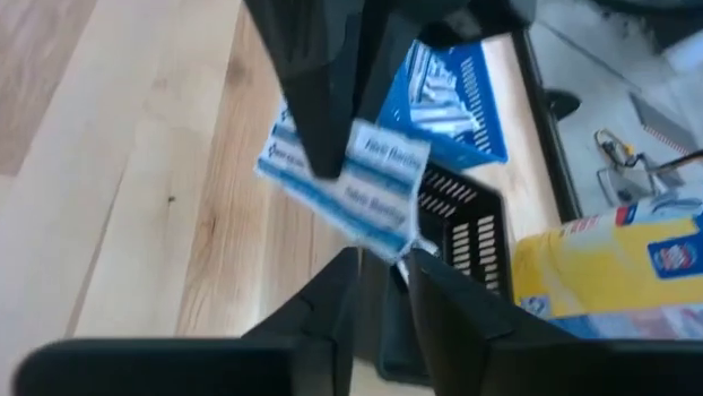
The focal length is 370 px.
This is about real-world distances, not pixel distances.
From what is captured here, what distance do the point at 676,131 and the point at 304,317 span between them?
468.0 centimetres

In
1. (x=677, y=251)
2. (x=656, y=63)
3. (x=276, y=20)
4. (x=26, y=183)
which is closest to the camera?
(x=276, y=20)

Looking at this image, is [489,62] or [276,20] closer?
[276,20]

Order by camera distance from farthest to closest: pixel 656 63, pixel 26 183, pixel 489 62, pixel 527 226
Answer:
pixel 656 63 → pixel 489 62 → pixel 527 226 → pixel 26 183

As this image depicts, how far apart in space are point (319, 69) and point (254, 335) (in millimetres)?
72

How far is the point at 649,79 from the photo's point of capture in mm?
3873

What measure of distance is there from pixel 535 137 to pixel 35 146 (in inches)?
20.12

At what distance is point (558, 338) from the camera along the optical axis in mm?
57

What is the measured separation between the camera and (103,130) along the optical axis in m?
0.21

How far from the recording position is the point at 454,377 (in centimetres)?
7.3

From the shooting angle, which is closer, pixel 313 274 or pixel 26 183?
pixel 26 183

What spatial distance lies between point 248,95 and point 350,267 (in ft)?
0.72

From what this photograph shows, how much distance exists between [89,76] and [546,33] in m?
3.62

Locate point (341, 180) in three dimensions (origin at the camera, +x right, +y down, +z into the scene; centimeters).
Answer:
(-0.3, -0.5, 10.9)

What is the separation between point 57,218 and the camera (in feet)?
0.60

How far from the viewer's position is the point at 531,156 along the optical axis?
464 mm

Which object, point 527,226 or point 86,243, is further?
point 527,226

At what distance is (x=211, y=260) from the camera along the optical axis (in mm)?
214

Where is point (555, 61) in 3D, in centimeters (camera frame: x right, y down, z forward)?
(163.5, -109.1, 293.5)

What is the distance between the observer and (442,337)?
3.07 inches

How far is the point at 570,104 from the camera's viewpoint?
51.7cm

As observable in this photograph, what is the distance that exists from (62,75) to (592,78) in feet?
12.77

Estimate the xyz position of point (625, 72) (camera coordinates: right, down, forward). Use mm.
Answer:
(2752, -1253, 3673)
